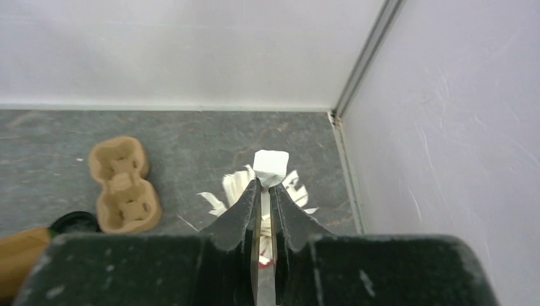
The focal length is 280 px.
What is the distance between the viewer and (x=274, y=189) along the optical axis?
4.97 inches

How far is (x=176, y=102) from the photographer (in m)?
0.755

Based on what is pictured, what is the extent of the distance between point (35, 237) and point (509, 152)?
57.0 centimetres

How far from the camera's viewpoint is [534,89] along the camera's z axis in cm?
29.4

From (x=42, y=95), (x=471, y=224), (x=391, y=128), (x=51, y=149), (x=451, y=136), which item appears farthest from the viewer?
(x=42, y=95)

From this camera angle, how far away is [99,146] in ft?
1.913

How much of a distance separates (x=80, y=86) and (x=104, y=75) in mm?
81

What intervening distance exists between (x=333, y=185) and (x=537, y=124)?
0.420 metres

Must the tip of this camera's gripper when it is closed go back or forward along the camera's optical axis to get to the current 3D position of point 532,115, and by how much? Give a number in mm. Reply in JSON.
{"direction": "forward", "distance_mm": 146}

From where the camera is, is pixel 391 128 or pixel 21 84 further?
pixel 21 84

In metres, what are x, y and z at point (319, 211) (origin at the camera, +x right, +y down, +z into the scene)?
(0.119, 0.133, 0.638)

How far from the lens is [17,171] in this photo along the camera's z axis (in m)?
0.616

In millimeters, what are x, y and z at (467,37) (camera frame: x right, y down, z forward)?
(275, -160, 376)

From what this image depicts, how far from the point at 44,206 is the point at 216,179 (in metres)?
0.367

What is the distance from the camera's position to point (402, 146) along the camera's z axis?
0.530m

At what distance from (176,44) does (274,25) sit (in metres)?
0.220

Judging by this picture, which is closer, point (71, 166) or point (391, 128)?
point (391, 128)

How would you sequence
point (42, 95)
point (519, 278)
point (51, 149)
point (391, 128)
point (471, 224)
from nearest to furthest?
point (519, 278) → point (471, 224) → point (391, 128) → point (51, 149) → point (42, 95)

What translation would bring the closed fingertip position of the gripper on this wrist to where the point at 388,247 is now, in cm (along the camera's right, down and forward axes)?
(1.6, -0.6, -11.7)

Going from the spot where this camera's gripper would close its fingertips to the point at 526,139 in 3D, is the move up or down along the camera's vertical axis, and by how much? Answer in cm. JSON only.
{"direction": "up", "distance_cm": 3.2}

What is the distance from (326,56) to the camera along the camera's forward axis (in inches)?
25.95

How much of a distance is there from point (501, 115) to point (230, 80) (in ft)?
1.803

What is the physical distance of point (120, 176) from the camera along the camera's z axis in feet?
1.823

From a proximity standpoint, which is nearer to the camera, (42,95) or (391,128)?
(391,128)

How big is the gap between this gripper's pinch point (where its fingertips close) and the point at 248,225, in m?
0.065

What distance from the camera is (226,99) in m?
0.759

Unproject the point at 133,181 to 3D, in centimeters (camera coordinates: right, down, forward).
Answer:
(-27.5, 5.6, 55.7)
